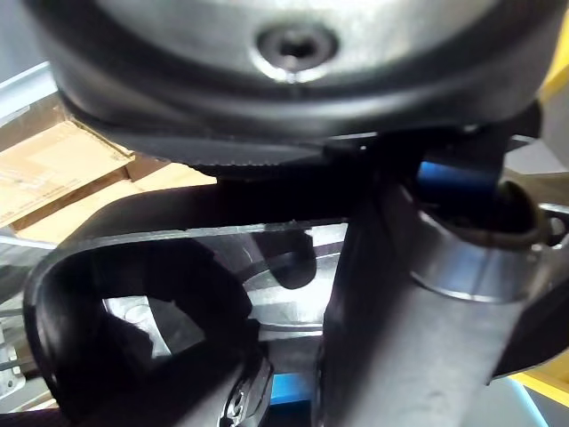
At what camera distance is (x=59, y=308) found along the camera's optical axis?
99 millimetres

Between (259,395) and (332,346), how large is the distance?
0.186 ft

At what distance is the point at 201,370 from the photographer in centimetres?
8.9

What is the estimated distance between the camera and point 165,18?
38 mm

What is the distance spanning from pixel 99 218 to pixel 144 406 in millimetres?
57

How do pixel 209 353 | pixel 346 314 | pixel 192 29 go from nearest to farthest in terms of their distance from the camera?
pixel 192 29 < pixel 346 314 < pixel 209 353

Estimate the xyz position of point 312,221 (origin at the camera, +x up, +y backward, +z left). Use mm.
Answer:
(2, -75, -4)

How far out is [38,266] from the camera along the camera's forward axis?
0.087m

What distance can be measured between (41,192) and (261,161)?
0.522 m

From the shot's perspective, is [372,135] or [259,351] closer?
[372,135]

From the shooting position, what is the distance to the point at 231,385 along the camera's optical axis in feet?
0.296

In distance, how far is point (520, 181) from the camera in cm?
6.0

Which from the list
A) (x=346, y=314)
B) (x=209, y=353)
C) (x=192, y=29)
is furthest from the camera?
(x=209, y=353)

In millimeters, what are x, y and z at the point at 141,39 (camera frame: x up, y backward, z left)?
(28, -40, 23)

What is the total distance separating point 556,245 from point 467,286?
66mm

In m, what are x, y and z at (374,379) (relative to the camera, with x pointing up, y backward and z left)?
(-0.031, -0.055, -0.016)

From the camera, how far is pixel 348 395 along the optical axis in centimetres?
6.3

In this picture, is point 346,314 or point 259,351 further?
point 259,351

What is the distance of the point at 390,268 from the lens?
47 mm

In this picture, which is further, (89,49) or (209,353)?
(209,353)

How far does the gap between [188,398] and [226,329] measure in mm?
41

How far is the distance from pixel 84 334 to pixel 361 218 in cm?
12.3

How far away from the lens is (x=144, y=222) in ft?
0.241
